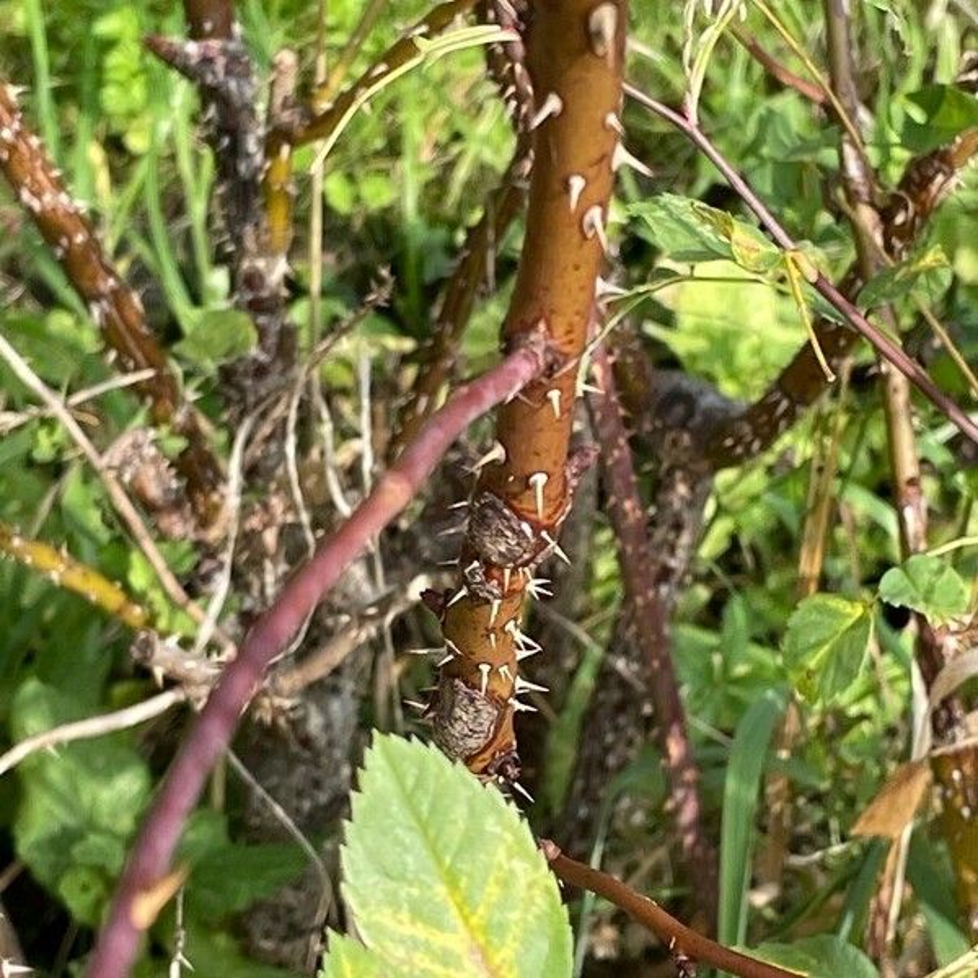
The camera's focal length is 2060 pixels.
Prompt: Depth-wise, which is further back, the thorny stem located at <277, 639> or the point at <677, 519>?
Response: the point at <677, 519>

Prompt: How much is the distance from the green leaf located at <744, 810> to the serrated leaf located at <704, 233>?
Response: approx. 21.1 cm

Prompt: Nearer to camera: the green leaflet located at <827, 646>, or the thin branch located at <654, 633>?
Response: the green leaflet

